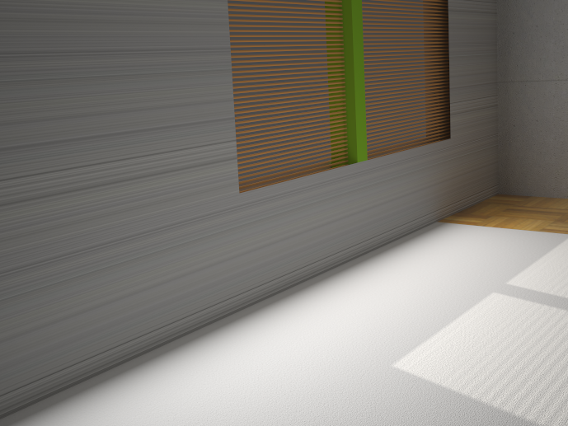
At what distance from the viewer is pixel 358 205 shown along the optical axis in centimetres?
509

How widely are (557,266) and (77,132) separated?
3.14m

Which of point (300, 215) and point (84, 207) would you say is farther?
point (300, 215)

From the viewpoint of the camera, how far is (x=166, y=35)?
11.5 ft

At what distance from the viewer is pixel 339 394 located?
3056 millimetres

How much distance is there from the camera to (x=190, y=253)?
378cm

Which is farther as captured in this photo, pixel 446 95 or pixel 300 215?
pixel 446 95

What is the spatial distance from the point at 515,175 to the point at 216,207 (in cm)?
410

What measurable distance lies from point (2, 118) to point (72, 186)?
0.45m

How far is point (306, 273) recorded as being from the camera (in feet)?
15.2

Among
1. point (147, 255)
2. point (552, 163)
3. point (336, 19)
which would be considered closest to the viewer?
point (147, 255)

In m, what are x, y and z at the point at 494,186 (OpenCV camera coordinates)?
(2.03, -0.26, 7.11)

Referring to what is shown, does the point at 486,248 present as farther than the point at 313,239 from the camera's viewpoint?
Yes

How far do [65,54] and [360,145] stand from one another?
249 centimetres

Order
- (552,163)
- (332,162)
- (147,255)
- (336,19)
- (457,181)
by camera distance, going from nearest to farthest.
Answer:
(147,255)
(336,19)
(332,162)
(457,181)
(552,163)

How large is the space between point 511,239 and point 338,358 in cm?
251

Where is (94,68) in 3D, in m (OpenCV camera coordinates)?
(-0.84, -0.64, 3.18)

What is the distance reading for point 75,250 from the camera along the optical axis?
10.5ft

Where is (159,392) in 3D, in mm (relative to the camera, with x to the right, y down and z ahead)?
(-533, 767, 3143)

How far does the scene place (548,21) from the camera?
21.7ft

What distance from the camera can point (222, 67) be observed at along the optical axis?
3861mm

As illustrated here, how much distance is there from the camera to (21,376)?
302 centimetres

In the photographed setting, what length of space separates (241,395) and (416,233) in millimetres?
2997
